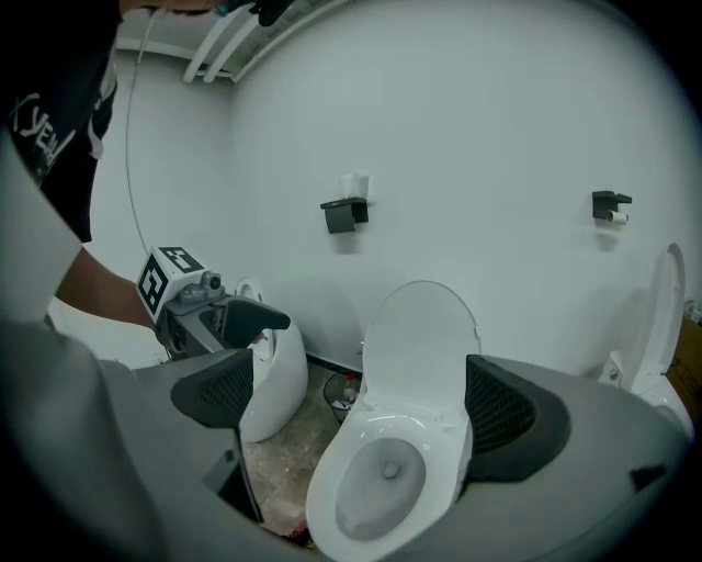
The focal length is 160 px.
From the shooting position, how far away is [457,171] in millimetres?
486

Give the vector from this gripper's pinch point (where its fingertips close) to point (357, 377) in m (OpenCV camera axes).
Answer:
(0.030, 0.614, 0.859)

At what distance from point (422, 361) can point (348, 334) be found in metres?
0.575

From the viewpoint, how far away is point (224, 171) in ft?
3.448

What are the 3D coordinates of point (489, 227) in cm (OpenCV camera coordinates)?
(49.4, -16.6, 48.9)

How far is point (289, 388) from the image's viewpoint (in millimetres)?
684

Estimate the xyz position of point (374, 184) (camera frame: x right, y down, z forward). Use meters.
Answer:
(0.089, -0.372, 0.643)

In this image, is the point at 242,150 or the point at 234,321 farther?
the point at 242,150

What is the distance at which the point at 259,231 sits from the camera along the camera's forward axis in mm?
1074

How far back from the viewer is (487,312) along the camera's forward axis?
56.2cm

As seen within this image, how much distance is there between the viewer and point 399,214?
633mm

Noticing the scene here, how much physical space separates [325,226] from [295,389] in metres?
0.850

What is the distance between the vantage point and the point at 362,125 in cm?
57.8

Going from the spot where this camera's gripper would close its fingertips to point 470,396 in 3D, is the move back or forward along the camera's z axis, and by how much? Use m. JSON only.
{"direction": "back", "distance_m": 0.043}

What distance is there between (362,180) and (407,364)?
0.657 meters

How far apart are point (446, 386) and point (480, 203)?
0.617 metres

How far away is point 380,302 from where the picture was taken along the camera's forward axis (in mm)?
786

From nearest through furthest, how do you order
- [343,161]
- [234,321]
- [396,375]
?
[234,321], [396,375], [343,161]

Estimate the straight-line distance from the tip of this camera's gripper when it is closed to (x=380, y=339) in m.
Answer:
0.417

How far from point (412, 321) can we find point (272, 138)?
124.2 cm

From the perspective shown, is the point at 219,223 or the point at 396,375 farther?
the point at 219,223

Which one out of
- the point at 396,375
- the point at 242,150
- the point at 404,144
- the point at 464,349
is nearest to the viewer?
the point at 464,349

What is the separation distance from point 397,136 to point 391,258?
20.00 inches

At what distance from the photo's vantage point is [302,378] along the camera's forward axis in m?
0.786

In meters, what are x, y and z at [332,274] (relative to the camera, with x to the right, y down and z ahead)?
(-0.109, 0.006, 0.871)

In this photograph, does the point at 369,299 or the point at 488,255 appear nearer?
the point at 488,255

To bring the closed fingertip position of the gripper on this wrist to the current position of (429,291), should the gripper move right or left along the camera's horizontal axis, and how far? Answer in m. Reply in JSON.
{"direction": "right", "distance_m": 0.208}
